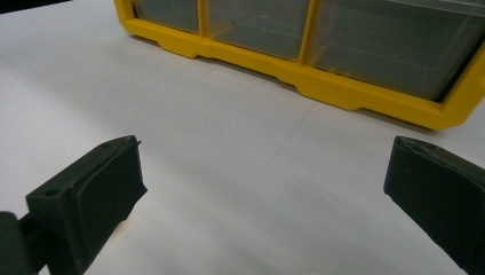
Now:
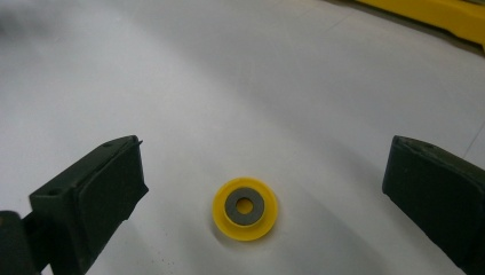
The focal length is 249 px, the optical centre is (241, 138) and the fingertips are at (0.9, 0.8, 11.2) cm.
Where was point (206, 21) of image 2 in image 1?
[96, 77]
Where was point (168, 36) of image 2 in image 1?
[58, 90]
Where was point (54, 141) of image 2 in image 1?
out of view
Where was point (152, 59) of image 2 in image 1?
[39, 108]
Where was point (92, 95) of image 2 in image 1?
out of view
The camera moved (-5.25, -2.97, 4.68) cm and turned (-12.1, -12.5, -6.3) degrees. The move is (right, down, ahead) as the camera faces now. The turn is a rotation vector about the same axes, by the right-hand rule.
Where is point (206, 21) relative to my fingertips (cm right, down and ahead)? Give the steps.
Match in image 1: (96, 77)
Lens distortion: small
With the camera's turn undone = (96, 77) rotated by (12.1, 12.5, 6.3) degrees = (163, 13)
Disparity in x = 163 - 206 = -43 px
Pixels from centre = 163 - 241 = -78 px
Depth = (focal length * move right - pixels from centre * move ahead) / disparity = (249 * (-5.25) - (-78) * 4.68) / (-43) = (-1307.25 - (-365.04)) / (-43) = -942.21 / (-43) = 21.9 cm
Right of the camera = (x - centre x) * depth / focal length = (206 - 241) * 21.9 / 249 = -3.1 cm
Down from the camera = (y - centre y) * depth / focal length = (21 - 138) * 21.9 / 249 = -10.3 cm
From the fingertips = (right, down, depth) - fingertips = (-3.1, -10.3, 21.9) - (0.9, 0.8, 11.2) = (-4.0, -11.1, 10.7) cm
Between the fingers? no
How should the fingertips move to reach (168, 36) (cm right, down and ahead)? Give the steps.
Match in image 1: (58, 90)
Lens distortion: small
With the camera's turn undone = (58, 90) rotated by (12.1, 12.5, 6.3) degrees = (131, 26)
Disparity in x = 131 - 168 = -37 px
Pixels from centre = 131 - 241 = -110 px
Depth = (focal length * move right - pixels from centre * move ahead) / disparity = (249 * (-5.25) - (-110) * 4.68) / (-37) = (-1307.25 - (-514.8)) / (-37) = -792.45 / (-37) = 21.4 cm
Right of the camera = (x - centre x) * depth / focal length = (168 - 241) * 21.4 / 249 = -6.3 cm
Down from the camera = (y - centre y) * depth / focal length = (36 - 138) * 21.4 / 249 = -8.8 cm
From the fingertips = (right, down, depth) - fingertips = (-6.3, -8.8, 21.4) - (0.9, 0.8, 11.2) = (-7.2, -9.6, 10.2) cm
Between the fingers? no
